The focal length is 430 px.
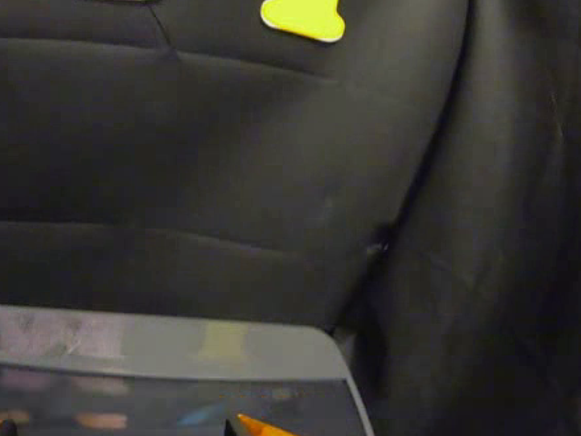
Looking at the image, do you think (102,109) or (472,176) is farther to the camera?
(472,176)

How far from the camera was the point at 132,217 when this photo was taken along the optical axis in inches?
26.68

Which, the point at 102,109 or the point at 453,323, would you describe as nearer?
the point at 102,109

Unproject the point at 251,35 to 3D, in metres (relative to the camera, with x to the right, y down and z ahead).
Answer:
(-0.035, -0.321, 0.617)

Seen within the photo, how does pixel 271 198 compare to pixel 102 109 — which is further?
pixel 271 198

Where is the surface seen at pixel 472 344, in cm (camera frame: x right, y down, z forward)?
(34.5, 23.2, 69.8)

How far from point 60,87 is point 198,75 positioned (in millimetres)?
208

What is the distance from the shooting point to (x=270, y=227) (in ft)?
2.57

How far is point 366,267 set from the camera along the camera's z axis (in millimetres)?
920

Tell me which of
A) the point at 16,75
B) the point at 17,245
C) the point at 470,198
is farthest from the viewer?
the point at 470,198

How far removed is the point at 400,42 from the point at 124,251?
2.164 feet

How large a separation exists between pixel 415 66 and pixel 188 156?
467mm

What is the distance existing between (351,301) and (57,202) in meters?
0.66

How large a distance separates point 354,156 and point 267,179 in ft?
0.57

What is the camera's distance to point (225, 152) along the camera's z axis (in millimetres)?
689

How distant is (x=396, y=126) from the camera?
2.587ft

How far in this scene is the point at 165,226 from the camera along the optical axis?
2.320ft

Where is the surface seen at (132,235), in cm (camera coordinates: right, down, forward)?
(-26.4, 3.3, 69.1)

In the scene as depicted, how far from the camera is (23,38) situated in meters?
0.48

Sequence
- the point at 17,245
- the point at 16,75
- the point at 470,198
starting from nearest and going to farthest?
the point at 16,75 → the point at 17,245 → the point at 470,198

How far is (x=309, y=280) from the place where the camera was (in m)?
0.88

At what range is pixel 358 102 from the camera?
737 mm

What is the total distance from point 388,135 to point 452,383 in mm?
517
